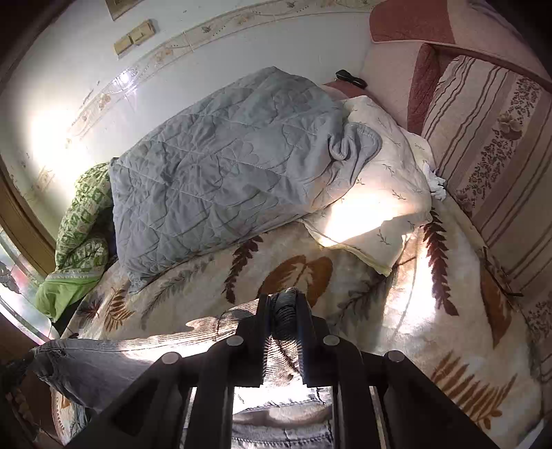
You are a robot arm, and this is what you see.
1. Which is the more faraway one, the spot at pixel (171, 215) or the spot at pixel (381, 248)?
the spot at pixel (171, 215)
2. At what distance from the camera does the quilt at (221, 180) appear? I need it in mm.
361 millimeters
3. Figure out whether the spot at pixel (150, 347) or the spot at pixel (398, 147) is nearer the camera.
the spot at pixel (150, 347)
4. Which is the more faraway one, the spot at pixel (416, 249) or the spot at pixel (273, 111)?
the spot at pixel (273, 111)
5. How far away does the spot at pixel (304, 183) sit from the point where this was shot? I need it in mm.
331 millimeters
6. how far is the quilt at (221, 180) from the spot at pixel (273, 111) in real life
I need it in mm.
175 millimeters
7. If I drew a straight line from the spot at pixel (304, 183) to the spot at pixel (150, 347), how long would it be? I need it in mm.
303 millimeters
